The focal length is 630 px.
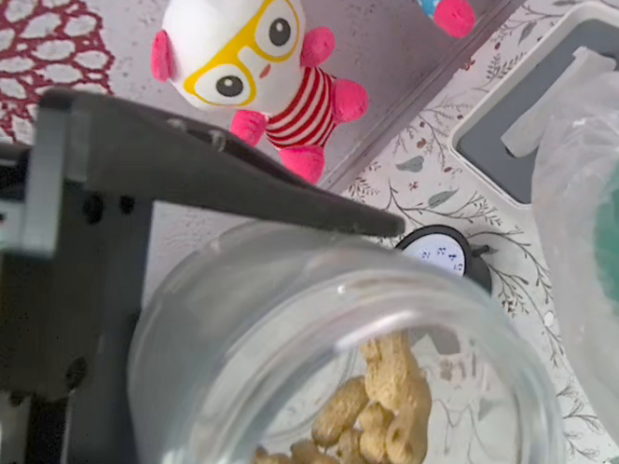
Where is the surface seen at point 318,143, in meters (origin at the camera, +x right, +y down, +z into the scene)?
(0.015, -0.081, 0.636)

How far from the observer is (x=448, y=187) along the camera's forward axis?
0.586 metres

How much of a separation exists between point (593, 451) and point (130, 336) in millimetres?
329

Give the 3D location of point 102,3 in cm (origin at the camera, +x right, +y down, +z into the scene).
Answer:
(-16.7, -18.3, 60.7)

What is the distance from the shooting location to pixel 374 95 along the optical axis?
715 millimetres

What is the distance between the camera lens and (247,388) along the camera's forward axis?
11.7 centimetres

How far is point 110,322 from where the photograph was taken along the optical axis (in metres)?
0.185

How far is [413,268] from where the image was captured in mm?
125

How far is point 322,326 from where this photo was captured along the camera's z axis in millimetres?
119

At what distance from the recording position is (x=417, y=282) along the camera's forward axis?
0.121 m

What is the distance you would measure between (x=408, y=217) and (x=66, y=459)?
1.475 ft

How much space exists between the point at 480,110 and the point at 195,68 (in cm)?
23.8

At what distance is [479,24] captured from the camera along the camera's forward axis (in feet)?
2.215

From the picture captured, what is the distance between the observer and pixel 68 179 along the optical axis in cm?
16.1

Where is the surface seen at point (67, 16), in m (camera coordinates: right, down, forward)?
(-0.192, -0.169, 0.603)
